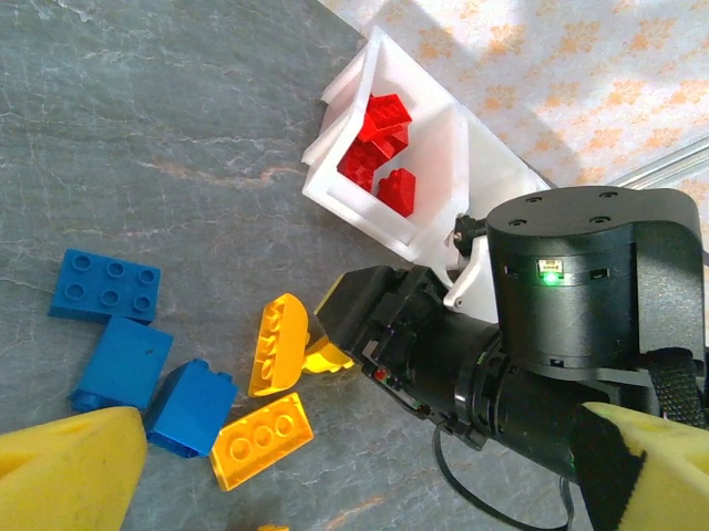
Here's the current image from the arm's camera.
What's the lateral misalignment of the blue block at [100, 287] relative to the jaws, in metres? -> left 0.133 metres
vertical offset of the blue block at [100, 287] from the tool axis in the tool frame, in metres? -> down 0.036 metres
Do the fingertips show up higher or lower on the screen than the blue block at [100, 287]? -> lower
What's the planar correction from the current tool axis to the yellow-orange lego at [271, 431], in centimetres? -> left 5.0 centimetres / down 13.3 centimetres
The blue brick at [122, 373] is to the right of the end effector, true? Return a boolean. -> false
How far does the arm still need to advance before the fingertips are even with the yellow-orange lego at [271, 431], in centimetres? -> 12.4 centimetres
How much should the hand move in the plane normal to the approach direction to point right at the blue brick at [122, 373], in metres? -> left 0.111 metres / down 0.064 metres
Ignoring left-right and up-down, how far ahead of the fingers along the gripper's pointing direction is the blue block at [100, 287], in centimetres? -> 12.8 centimetres
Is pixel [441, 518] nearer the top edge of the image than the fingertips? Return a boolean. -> false
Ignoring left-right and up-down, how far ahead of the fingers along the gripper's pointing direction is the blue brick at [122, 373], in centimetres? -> 9.3 centimetres
